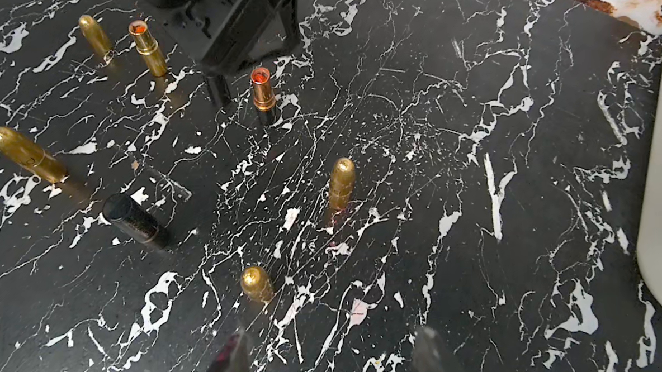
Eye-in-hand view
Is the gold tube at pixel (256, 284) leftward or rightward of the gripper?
left

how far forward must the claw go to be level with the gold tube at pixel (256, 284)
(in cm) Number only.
11.5

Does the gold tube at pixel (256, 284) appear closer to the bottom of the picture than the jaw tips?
no

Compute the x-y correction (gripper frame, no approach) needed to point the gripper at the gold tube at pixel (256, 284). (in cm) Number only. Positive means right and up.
(-5.3, -10.1)

